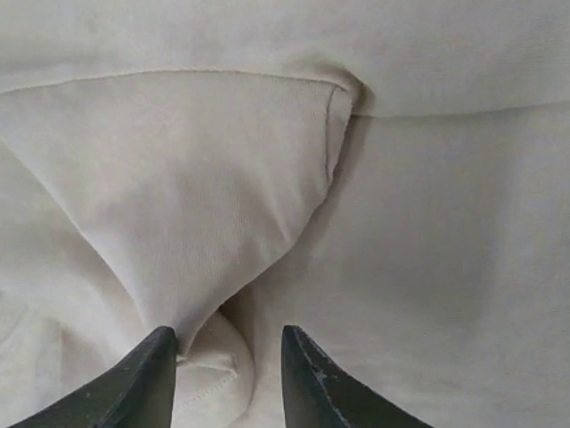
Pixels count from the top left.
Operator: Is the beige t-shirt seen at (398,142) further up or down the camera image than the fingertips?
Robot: up
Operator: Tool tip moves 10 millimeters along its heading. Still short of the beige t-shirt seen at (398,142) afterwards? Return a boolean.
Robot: true
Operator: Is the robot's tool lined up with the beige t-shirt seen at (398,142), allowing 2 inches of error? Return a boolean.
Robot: false
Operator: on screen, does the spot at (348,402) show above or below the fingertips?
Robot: below
